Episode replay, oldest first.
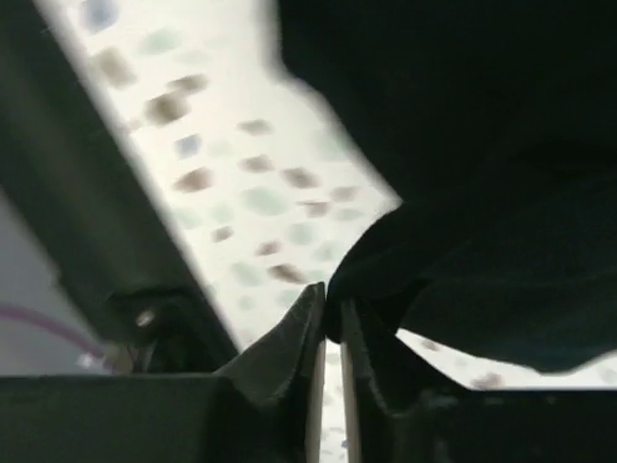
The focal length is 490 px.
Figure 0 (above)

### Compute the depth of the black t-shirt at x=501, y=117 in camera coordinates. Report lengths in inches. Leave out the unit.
7.2

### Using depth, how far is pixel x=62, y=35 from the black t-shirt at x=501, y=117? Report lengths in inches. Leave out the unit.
8.0

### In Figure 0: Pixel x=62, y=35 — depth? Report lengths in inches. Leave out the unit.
9.3

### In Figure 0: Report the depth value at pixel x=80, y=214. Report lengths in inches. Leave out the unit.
12.1

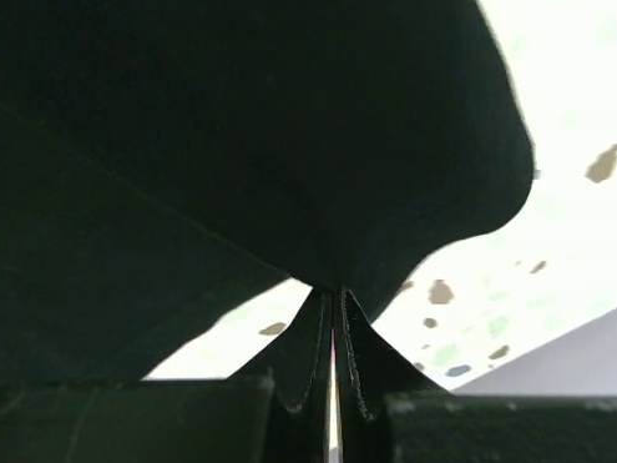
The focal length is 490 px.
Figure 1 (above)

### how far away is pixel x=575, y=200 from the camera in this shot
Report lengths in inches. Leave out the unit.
8.1

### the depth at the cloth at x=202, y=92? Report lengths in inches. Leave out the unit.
5.6

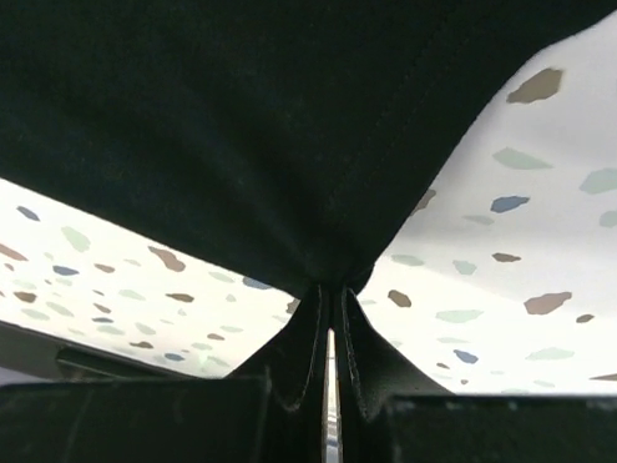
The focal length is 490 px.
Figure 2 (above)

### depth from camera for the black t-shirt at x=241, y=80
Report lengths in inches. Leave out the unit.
4.9

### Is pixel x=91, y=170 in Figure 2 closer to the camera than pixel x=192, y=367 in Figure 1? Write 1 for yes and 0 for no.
1

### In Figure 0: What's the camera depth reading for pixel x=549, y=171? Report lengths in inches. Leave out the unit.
6.9

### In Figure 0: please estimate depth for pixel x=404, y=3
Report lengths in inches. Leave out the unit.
6.7

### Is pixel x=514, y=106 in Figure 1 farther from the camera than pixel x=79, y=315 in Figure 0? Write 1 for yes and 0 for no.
0

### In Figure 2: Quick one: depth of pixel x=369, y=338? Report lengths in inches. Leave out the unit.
3.9

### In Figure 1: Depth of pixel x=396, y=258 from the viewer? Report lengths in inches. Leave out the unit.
8.0

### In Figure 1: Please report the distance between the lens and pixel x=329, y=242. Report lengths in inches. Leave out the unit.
7.4

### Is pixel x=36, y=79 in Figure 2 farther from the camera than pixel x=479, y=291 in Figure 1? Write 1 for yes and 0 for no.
0

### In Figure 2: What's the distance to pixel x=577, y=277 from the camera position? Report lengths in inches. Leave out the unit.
6.3

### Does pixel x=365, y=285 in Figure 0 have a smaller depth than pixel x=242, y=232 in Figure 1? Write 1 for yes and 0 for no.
1

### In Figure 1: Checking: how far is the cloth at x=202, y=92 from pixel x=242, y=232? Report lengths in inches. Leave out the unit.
2.2

